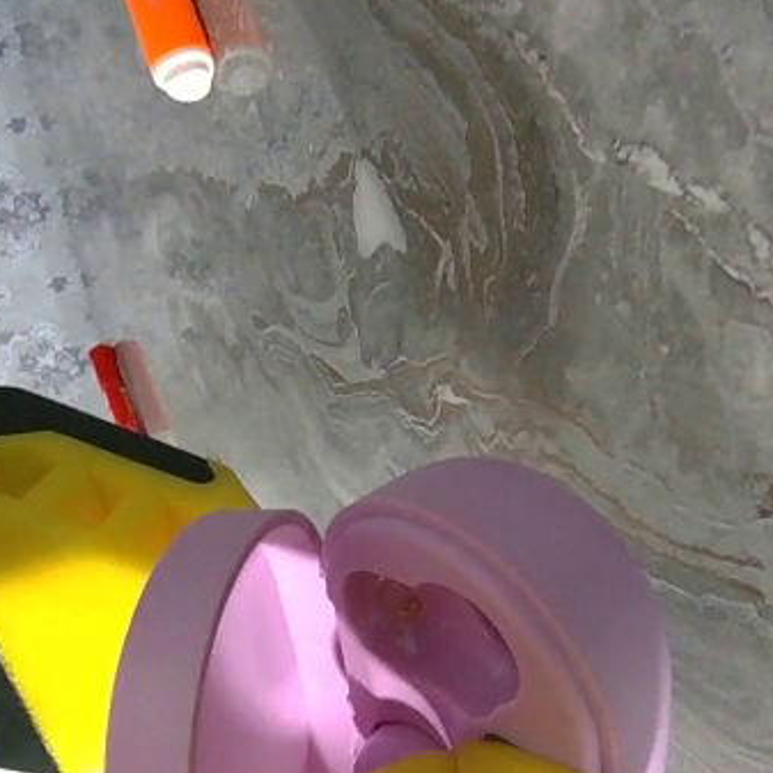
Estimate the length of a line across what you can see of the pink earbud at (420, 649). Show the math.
Actual span ≈ 5.4 cm
Edges: (116, 692), (661, 615)
Span in pixels = √((661 - 116)² + (692 - 615)²) = 550 px
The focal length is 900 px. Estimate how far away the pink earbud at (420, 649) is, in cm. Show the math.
Depth = focal length · actual span / span in pixels = 900 · 5.4 / 550 = 8.8 cm
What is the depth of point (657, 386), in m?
0.106
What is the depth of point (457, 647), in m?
0.091
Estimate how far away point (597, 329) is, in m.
0.113
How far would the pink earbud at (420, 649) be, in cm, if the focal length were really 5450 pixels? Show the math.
Depth = focal length · actual span / span in pixels = 5450 · 5.4 / 550 = 53.5 cm
